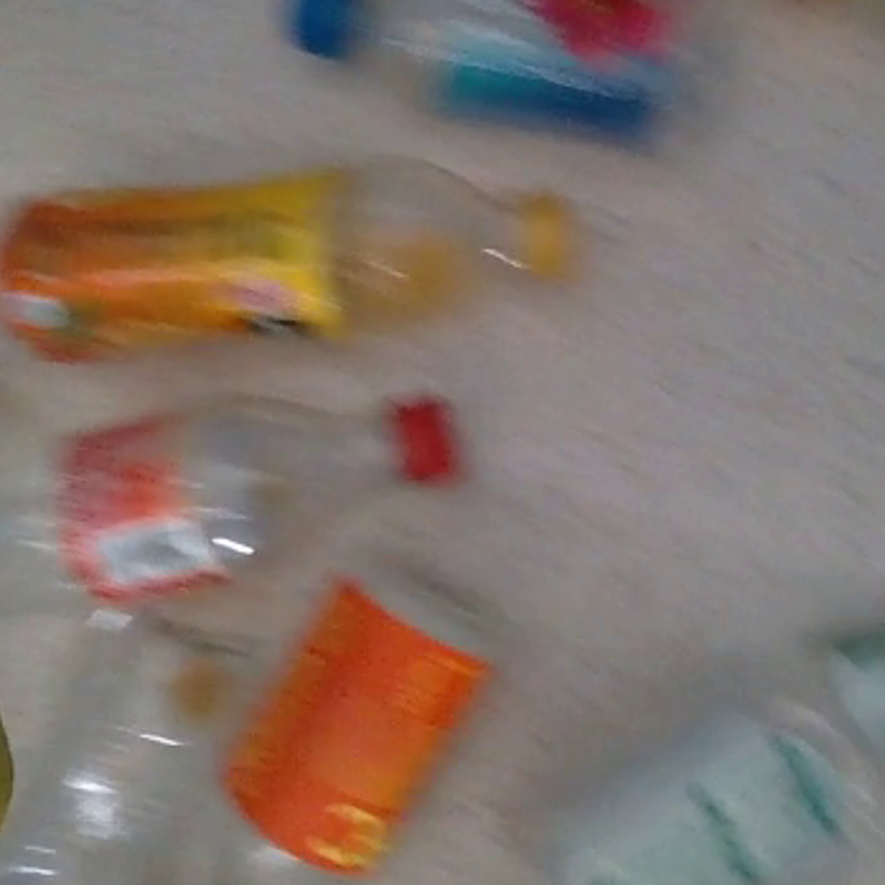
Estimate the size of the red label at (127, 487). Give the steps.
Actual span ≈ 5.6 cm
Edge pixels: (112, 427), (153, 592)
Apparent span = √((153 − 112)² + (592 − 427)²) = 170 px
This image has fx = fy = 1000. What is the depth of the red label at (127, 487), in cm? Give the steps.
Distance = focal length × actual span / apparent span = 1000 × 5.6 / 170 = 32.9 cm
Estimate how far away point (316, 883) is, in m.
0.340
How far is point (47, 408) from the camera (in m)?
0.393
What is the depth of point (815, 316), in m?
0.360
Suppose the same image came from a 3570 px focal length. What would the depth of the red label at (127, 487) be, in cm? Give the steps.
Distance = focal length × actual span / apparent span = 3570 × 5.6 / 170 = 117.6 cm
